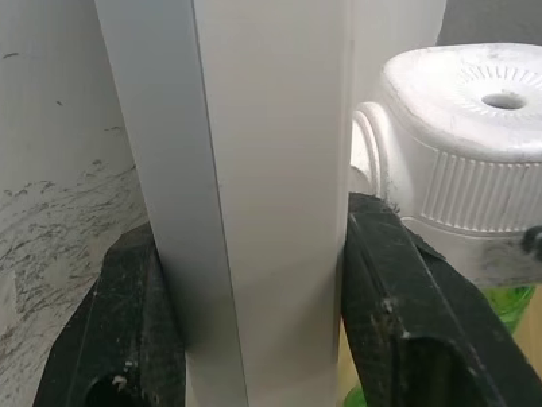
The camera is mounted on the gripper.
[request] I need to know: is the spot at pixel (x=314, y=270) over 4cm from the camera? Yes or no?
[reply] Yes.
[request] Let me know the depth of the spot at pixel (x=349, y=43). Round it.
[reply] Approximately 6cm.
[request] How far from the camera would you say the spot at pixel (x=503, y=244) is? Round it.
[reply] Approximately 12cm.
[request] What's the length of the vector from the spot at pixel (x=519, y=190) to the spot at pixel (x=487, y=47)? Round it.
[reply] Approximately 5cm.
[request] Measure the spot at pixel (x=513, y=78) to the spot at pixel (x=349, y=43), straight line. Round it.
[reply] Approximately 9cm.
